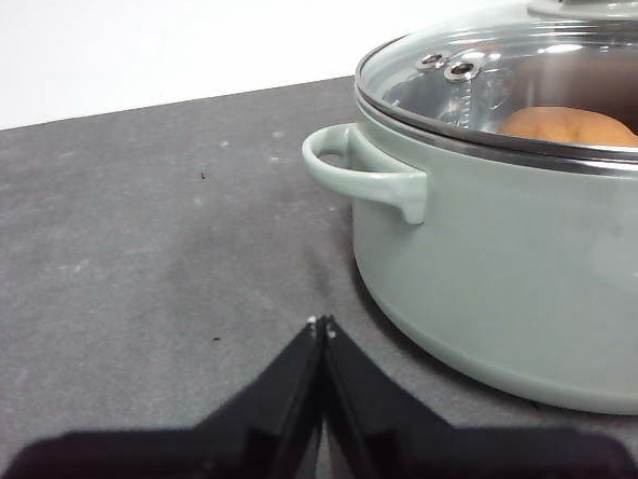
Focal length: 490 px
Less than 20cm between the lens and the point at (79, 401)? Write 1 for yes and 0 for no.
0
Report the depth value at the point at (15, 288). I need it in cm.
36.7cm
The point at (420, 168) or the point at (237, 360): which one is nearer the camera?
the point at (420, 168)
Any idea how far the point at (79, 401) is from the point at (237, 360), in cm?
8.8cm
Between the point at (618, 273) and the point at (364, 15), what's closest to the camera?
the point at (618, 273)
